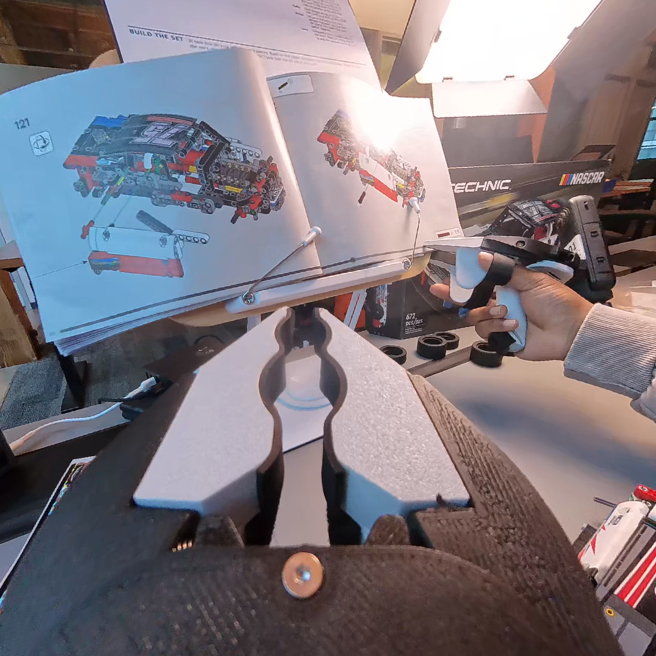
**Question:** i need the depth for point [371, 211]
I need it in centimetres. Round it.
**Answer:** 37 cm

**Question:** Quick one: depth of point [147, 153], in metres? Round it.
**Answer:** 0.24 m

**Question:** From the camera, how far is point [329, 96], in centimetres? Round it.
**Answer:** 36 cm

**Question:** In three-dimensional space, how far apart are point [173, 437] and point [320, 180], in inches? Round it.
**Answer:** 12 in

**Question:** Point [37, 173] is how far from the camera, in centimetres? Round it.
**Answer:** 22 cm

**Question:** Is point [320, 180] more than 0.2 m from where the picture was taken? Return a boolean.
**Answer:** true

